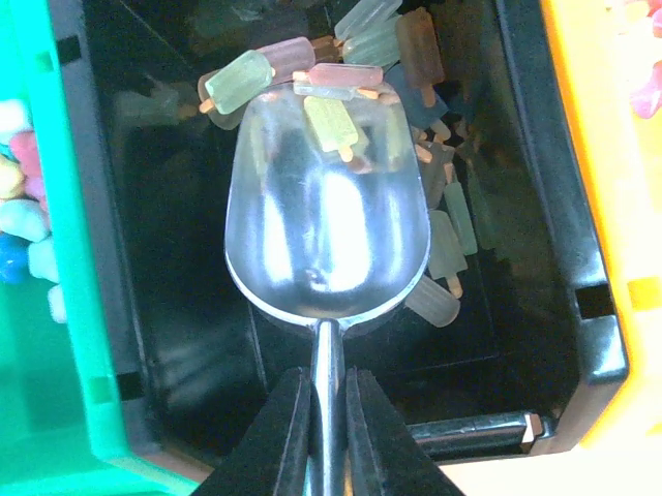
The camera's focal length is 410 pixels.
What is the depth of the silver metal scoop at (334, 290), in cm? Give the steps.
Real size ≈ 4.5 cm
Edges: (240, 288), (408, 292)
Apparent size = √((408 − 240)² + (292 − 288)²) = 168 px
Distance = focal length × real size / apparent size = 410 × 4.5 / 168 = 11.0 cm
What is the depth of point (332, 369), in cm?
8.7
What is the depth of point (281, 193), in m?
0.12
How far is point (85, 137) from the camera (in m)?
0.10
